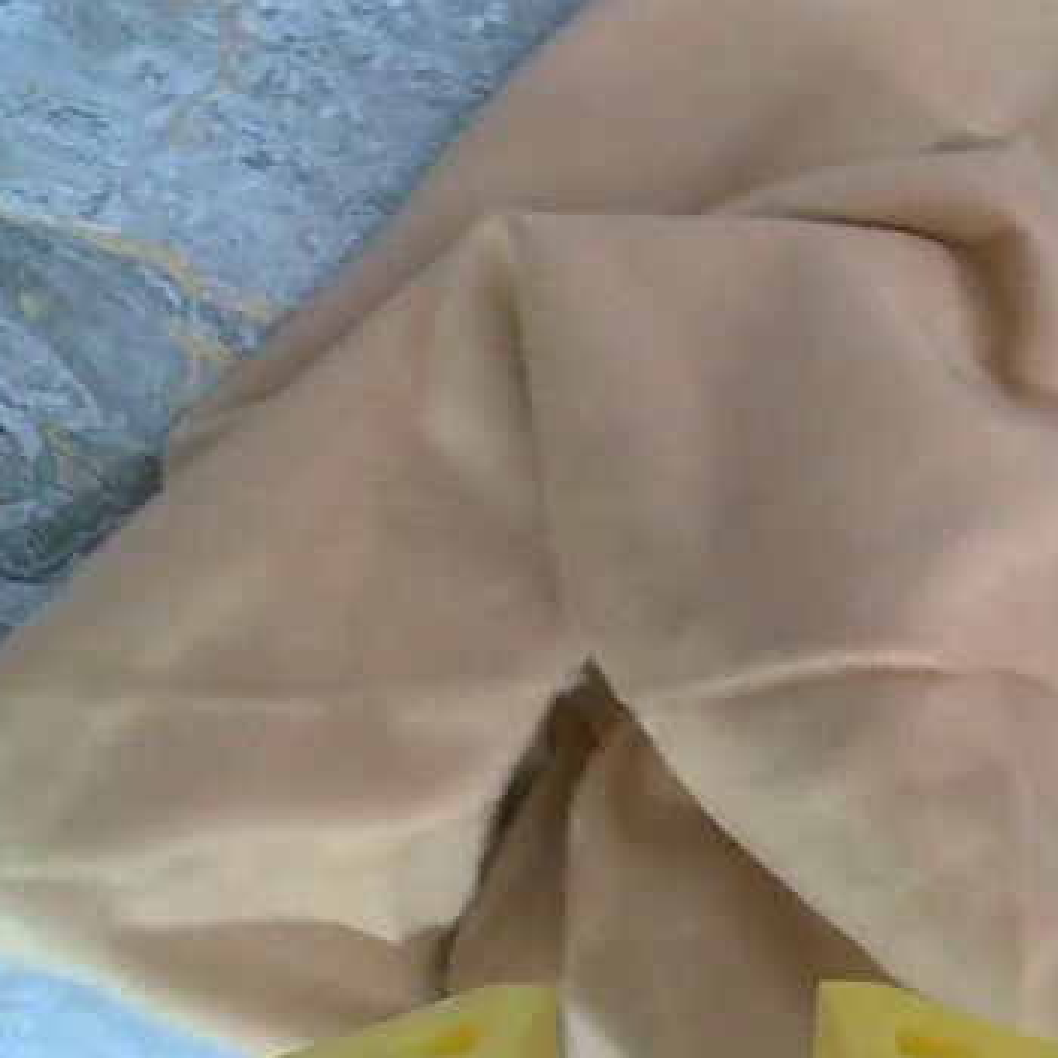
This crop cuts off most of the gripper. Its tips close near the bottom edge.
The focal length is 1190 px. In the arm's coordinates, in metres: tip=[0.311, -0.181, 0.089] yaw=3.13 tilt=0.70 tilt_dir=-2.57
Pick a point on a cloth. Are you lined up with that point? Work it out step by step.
Cloth: at (938, 488)
Where the gripper would land if lowered straight down: (411, 872)
Gap right in the picture ~ 0.046 m
Gap up in the picture ~ 0.044 m
Picture right, in the arm's axes = (cos(yaw), sin(yaw)) = (cos(3.13), sin(3.13)) = (-1.000, 0.012)
Picture up, in the arm's axes = (-sin(yaw), cos(yaw)) = (-0.012, -1.000)
Move = gap right * picture right + gap up * picture up = 0.046 * (-1.000, 0.012) + 0.044 * (-0.012, -1.000) = (-0.047, -0.043) m
Target = tip + move = (0.311, -0.181) + (-0.047, -0.043) = (0.264, -0.224) m
Length of the move = sqrt((-0.047)**2 + (-0.043)**2) = 0.064 m
Lined up (within 0.02 m)? 0.064 >= 0.02, so no
